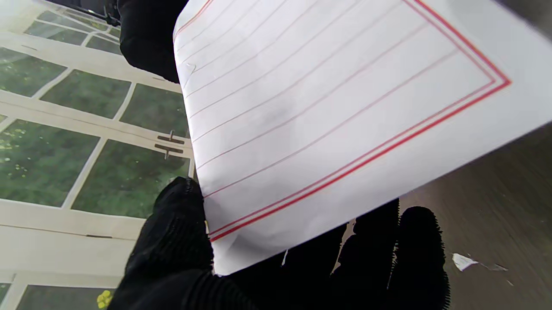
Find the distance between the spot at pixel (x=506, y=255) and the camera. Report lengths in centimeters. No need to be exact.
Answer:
16 centimeters.
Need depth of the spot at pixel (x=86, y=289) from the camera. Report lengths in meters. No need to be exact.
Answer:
0.36 meters.
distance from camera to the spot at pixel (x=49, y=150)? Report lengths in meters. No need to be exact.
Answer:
0.48 meters.
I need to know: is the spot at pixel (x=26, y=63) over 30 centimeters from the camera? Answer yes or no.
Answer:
Yes.
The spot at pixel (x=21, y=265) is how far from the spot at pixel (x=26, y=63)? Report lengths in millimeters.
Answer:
559 millimeters.
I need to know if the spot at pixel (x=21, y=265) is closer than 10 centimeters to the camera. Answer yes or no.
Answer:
No.
